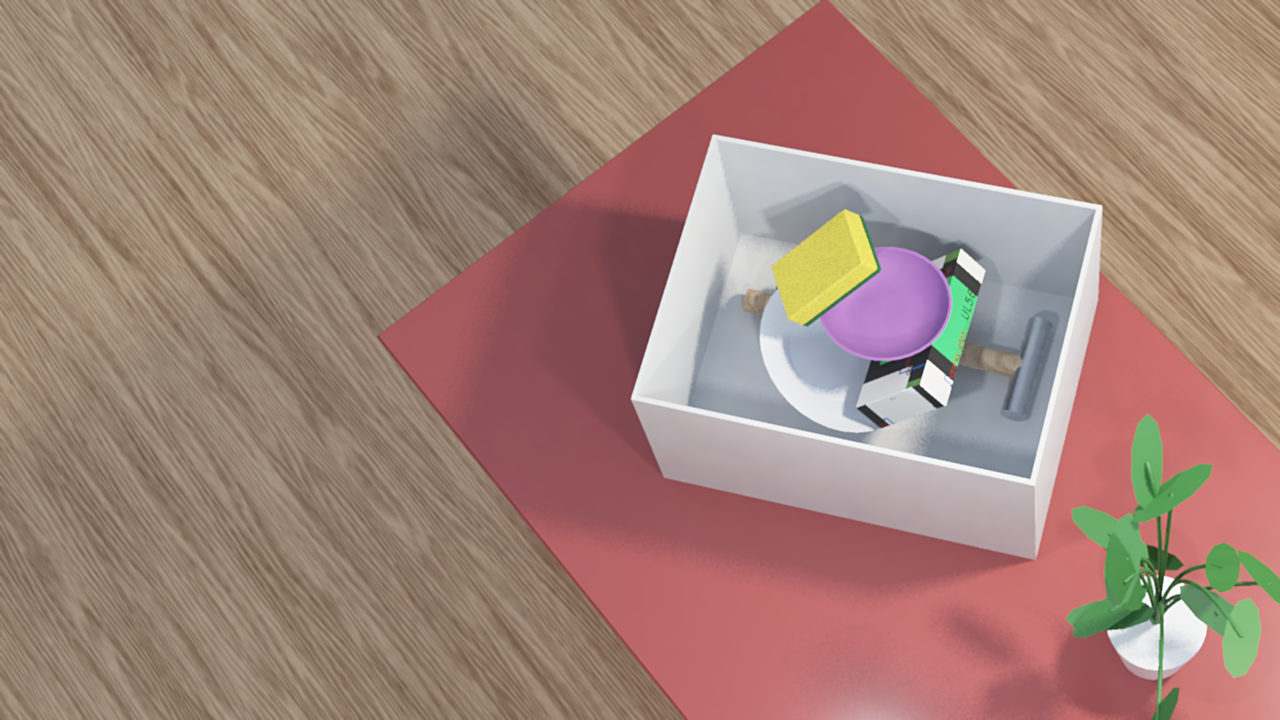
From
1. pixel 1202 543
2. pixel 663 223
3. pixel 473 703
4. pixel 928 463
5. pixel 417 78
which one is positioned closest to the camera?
pixel 928 463

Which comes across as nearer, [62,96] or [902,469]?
[902,469]

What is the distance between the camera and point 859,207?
8.120 ft

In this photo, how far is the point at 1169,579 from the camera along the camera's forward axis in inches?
90.80

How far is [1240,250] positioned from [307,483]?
1.36 metres

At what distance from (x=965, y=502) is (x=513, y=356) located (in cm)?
55.8

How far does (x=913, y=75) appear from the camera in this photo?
11.518 feet

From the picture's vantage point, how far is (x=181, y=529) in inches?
134.03

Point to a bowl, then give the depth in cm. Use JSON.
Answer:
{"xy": [892, 309], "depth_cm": 242.9}

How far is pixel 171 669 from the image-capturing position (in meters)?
3.32

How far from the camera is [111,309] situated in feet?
11.70

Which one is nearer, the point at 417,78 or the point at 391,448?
the point at 391,448

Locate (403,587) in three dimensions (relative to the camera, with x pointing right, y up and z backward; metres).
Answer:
(-0.331, -0.318, -3.315)

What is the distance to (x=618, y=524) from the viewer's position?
98.83 inches

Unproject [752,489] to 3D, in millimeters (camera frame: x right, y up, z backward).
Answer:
(117, -135, -2475)

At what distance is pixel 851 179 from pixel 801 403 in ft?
0.77

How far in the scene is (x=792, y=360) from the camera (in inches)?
96.88

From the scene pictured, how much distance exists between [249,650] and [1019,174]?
1.29 metres
